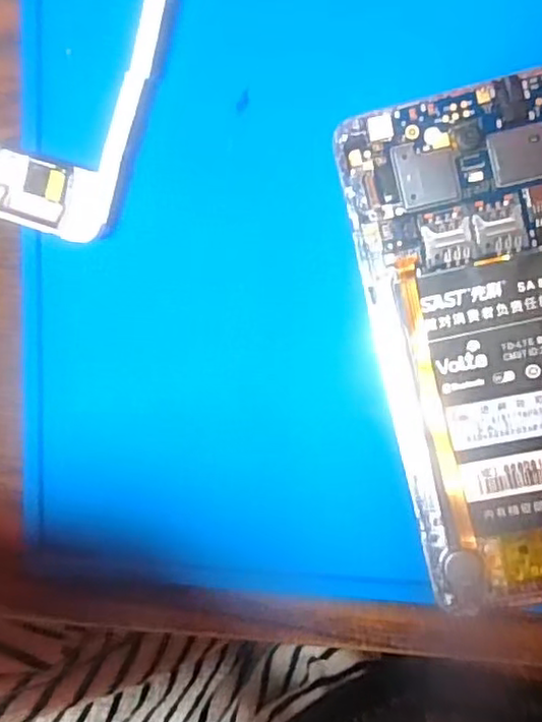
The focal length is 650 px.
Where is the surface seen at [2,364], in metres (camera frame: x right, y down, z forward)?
(-0.085, 0.001, 0.215)

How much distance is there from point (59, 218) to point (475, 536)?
15.0 cm

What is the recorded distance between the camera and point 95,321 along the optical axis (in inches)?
8.10

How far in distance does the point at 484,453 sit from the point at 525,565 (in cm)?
3.2

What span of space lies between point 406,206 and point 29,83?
121mm

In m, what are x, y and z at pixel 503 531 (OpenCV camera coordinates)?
(0.064, 0.046, 0.178)

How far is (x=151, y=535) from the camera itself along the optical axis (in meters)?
0.212

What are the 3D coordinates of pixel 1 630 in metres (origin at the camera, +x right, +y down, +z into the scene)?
(-0.132, 0.132, 0.341)

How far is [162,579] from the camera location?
0.689 feet

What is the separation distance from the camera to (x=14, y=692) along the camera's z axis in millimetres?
348

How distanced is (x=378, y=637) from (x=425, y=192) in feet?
0.427

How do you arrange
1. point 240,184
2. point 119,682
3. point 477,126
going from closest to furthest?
1. point 477,126
2. point 240,184
3. point 119,682

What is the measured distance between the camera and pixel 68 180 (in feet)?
0.642

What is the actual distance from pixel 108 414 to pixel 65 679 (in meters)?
0.220

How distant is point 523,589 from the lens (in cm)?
18.0

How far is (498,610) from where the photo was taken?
183mm

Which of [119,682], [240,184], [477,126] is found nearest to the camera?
[477,126]

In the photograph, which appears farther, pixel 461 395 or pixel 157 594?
pixel 157 594

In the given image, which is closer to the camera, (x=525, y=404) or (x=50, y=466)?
(x=525, y=404)

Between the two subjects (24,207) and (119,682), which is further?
(119,682)

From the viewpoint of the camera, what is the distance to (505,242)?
0.169 metres

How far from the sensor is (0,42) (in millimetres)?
203
